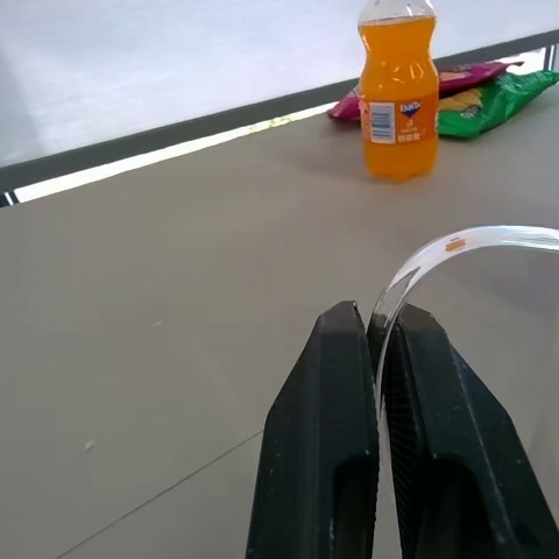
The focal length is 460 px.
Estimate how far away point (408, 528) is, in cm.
6.7
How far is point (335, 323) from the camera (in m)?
0.080
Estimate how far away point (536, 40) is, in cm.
94.1
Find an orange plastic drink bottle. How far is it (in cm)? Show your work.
Pixel: (401, 104)
Edge pixels: (360, 91), (438, 90)
Span in the image = √((438 − 360)² + (91 − 90)²) = 78 px
True span ≈ 5.8 cm
Distance from the camera = focal length × true span ÷ span in the image = 460 × 5.8 ÷ 78 = 34.2 cm
